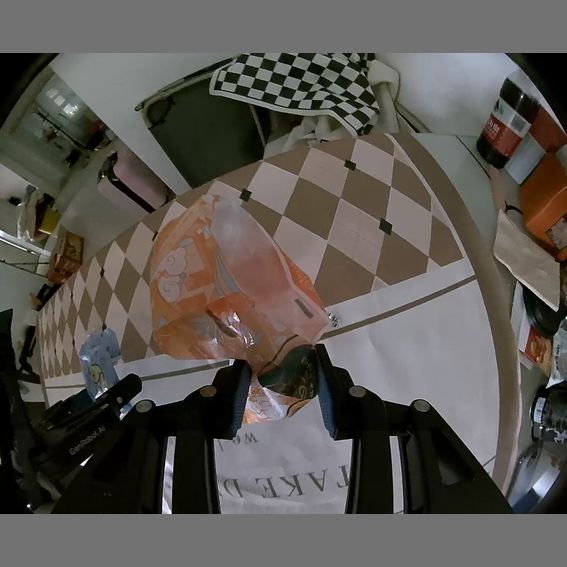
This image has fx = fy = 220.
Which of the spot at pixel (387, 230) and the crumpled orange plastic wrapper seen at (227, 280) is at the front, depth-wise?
The nearer to the camera, of the spot at pixel (387, 230) and the crumpled orange plastic wrapper seen at (227, 280), is the crumpled orange plastic wrapper seen at (227, 280).
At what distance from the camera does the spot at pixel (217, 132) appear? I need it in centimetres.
The spot at pixel (217, 132) lies at roughly 53 centimeters from the camera.
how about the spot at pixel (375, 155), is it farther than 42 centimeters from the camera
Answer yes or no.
no
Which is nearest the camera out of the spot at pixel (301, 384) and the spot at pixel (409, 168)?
Between the spot at pixel (301, 384) and the spot at pixel (409, 168), the one closer to the camera is the spot at pixel (301, 384).
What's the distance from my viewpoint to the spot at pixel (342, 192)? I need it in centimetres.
The spot at pixel (342, 192) sits 18 centimeters from the camera.
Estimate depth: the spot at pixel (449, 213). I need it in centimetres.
The estimated depth of the spot at pixel (449, 213) from the camera is 15 centimeters.
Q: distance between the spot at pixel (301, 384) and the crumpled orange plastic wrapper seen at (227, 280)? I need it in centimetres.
The direct distance between the spot at pixel (301, 384) and the crumpled orange plastic wrapper seen at (227, 280) works out to 6 centimeters.
